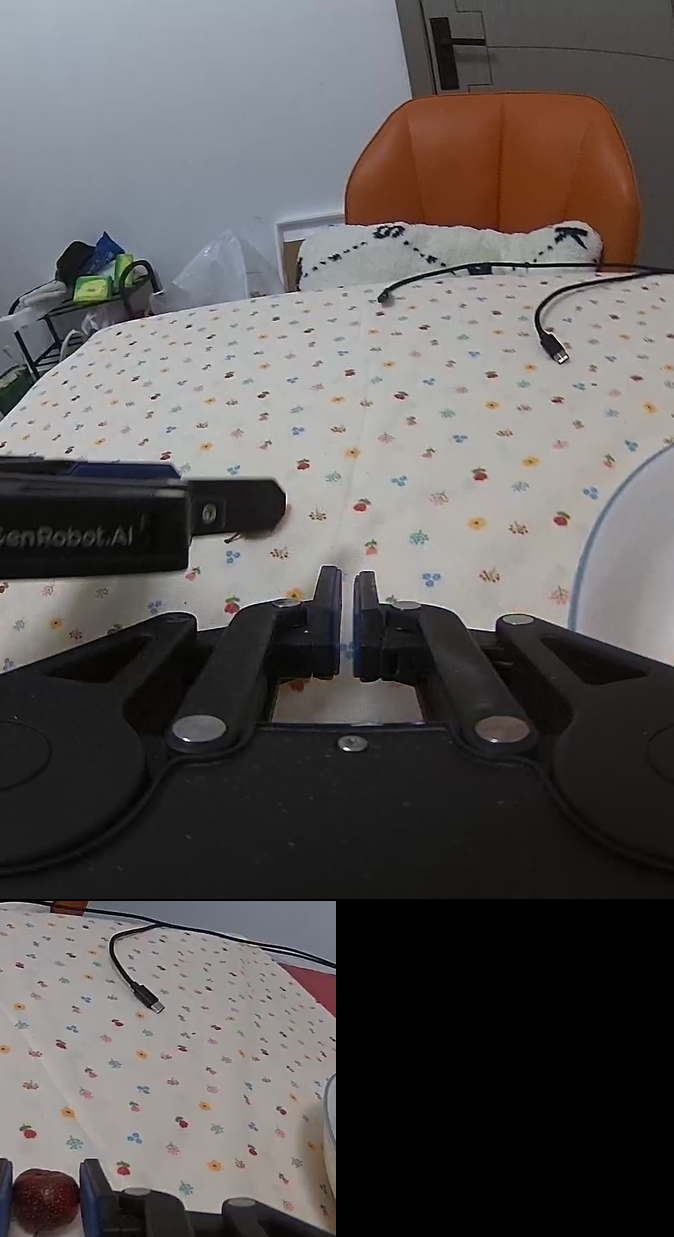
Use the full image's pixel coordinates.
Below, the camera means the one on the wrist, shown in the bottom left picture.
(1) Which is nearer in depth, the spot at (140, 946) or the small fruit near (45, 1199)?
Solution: The nearer one is the small fruit near (45, 1199).
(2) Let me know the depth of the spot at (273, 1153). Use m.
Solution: 0.276 m from the camera.
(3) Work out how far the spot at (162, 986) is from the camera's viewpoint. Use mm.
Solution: 384 mm from the camera.
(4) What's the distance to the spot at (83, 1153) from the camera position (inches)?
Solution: Estimated at 8.2 in.
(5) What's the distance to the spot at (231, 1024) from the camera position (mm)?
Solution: Roughly 383 mm from the viewpoint.
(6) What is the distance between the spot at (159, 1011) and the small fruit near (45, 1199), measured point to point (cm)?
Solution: Straight line: 21.2 cm.
